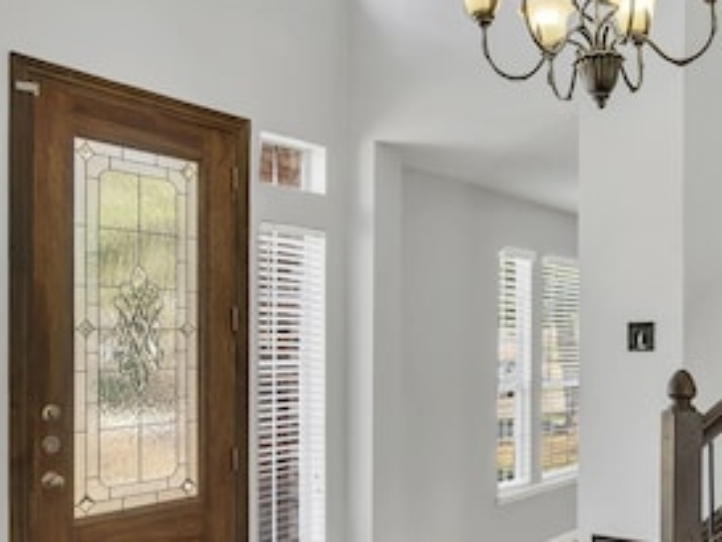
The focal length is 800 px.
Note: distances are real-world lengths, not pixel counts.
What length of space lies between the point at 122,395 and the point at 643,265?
89.7 inches

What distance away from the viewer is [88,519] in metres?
3.39

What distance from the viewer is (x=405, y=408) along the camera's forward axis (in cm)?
465

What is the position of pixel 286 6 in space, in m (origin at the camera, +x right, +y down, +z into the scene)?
(-0.34, -1.32, 4.31)

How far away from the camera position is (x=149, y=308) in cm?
365

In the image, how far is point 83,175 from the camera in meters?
3.49

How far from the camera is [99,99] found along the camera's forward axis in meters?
3.55

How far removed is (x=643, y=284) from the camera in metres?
3.28

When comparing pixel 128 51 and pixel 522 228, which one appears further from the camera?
pixel 522 228

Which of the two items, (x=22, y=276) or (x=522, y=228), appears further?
(x=522, y=228)

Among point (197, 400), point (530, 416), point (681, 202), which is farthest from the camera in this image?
point (530, 416)

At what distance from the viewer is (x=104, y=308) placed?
138 inches

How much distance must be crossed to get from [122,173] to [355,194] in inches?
51.3

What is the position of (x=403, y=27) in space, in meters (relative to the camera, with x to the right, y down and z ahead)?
(0.25, -1.25, 4.31)

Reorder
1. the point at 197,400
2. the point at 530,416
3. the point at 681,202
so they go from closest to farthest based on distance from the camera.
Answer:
1. the point at 681,202
2. the point at 197,400
3. the point at 530,416

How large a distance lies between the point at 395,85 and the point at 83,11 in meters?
1.51

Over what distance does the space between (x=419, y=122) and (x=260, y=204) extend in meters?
0.92

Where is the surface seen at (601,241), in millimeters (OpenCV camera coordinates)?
(1061, -125, 3426)

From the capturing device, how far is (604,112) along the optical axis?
11.3 ft

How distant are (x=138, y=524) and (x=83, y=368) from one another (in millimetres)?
723

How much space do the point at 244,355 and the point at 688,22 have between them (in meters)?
2.49

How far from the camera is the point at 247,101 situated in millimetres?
4082

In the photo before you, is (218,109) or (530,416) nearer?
(218,109)
